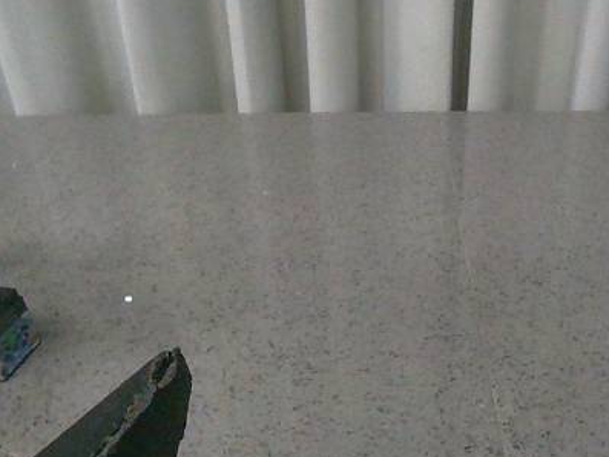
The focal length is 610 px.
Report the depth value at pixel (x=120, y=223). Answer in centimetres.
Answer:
49.2 cm
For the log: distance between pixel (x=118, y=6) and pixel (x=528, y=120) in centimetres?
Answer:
45.0 cm
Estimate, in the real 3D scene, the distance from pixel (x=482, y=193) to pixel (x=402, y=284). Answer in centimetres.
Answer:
14.8 cm
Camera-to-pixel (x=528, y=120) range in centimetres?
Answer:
63.3 cm
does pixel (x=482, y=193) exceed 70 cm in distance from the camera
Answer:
No
